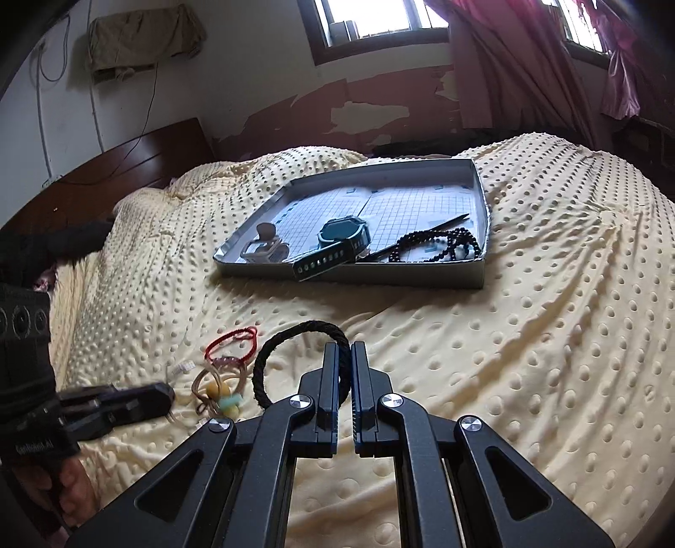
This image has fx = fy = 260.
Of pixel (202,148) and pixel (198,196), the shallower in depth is pixel (198,196).
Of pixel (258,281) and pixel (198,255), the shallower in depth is pixel (258,281).
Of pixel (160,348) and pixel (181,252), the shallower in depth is pixel (160,348).
